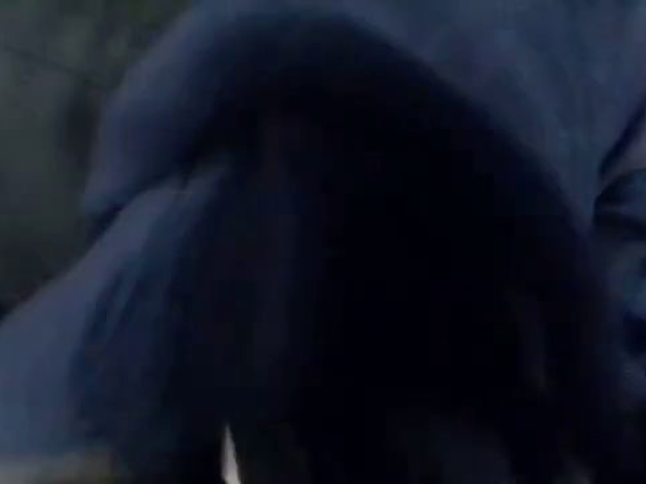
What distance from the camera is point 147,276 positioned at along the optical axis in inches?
2.36

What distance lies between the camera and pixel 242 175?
0.226ft

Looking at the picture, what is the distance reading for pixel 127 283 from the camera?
0.06 m

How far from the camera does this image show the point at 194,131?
0.235ft

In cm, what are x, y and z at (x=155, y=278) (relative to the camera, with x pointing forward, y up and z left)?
(6.0, -0.5, 2.4)

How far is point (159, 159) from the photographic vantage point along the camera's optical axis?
0.07m

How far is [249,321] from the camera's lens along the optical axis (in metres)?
0.07

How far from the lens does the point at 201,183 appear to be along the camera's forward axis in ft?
0.22

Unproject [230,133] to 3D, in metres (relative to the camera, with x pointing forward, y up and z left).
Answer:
(0.071, 0.018, 0.015)

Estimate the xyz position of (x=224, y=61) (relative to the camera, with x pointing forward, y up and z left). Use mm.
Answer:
(69, 29, 16)

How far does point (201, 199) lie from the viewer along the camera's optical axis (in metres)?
0.07

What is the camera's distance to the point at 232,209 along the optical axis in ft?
0.22
